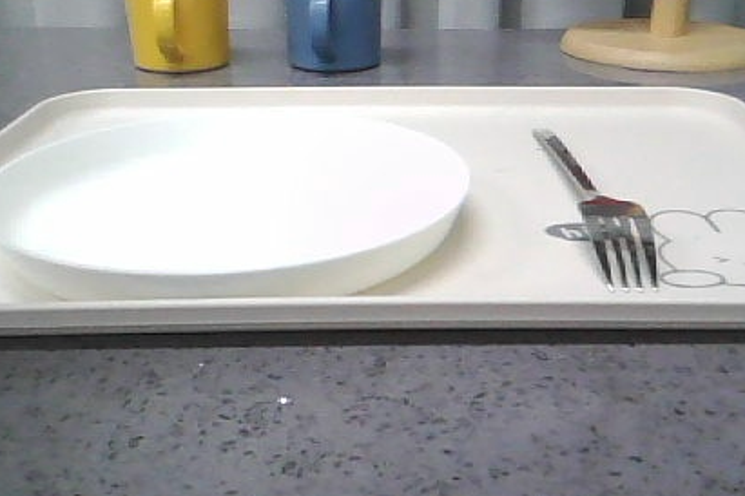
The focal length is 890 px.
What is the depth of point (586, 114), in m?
0.503
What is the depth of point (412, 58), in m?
0.848
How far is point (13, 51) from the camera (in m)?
0.853
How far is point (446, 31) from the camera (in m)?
0.778
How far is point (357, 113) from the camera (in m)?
0.507
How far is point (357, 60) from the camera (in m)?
0.614
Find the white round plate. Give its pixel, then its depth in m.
(60, 210), 0.364 m
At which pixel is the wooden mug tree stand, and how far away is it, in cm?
(667, 40), 66.5 cm
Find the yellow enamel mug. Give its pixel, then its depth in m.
(178, 6), 0.588 m
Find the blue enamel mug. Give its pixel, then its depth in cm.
(334, 4), 59.2 cm
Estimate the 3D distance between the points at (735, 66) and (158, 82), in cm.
40.0
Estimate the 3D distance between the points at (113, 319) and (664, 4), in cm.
53.0
